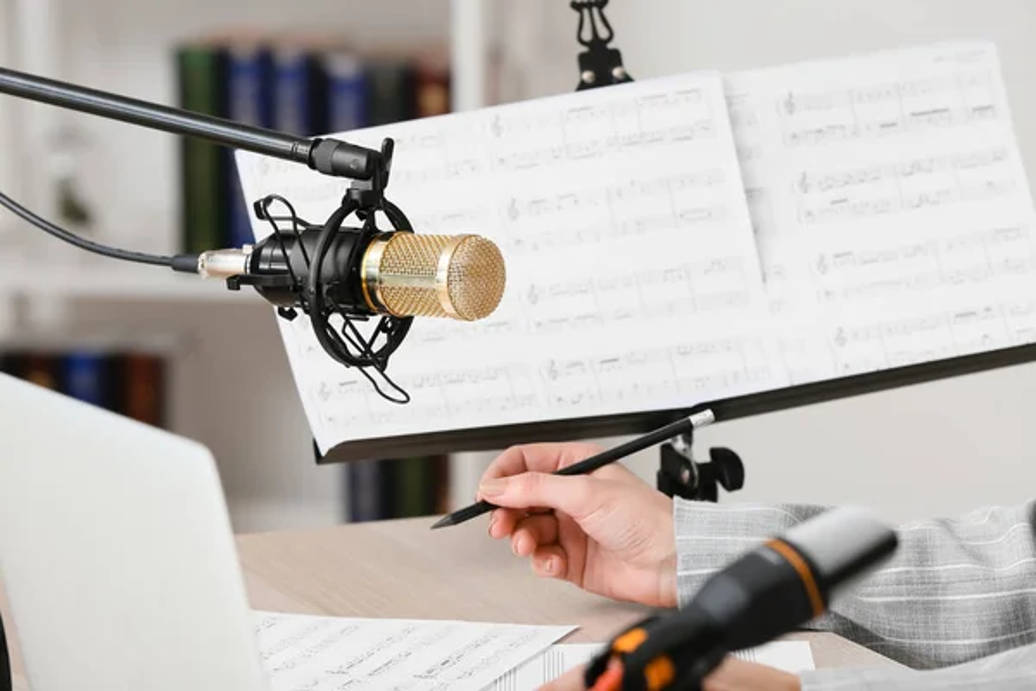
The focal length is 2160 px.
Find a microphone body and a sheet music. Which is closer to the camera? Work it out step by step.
Microphone body: pixel (373, 273), depth ≈ 110.6 cm
Sheet music: pixel (570, 259), depth ≈ 151.6 cm
Depths: 110.6 < 151.6
Answer: microphone body
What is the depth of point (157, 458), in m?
0.952
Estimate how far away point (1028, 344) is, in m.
1.569
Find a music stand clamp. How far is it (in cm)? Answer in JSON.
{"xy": [696, 472], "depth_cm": 152.9}
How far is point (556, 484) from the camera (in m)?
1.405
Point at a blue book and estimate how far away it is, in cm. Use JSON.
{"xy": [247, 113], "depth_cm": 233.1}
